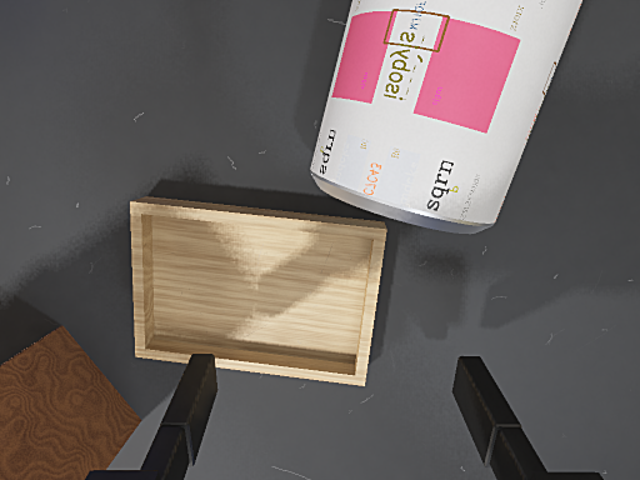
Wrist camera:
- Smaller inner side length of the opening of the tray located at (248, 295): 0.066 metres
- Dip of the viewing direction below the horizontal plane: 74 deg
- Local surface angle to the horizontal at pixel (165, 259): 0 deg
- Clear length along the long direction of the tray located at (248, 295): 0.100 metres
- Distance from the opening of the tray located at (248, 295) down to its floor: 0.009 metres
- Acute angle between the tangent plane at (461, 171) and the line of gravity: 74 deg
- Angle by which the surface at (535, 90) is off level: 47 deg
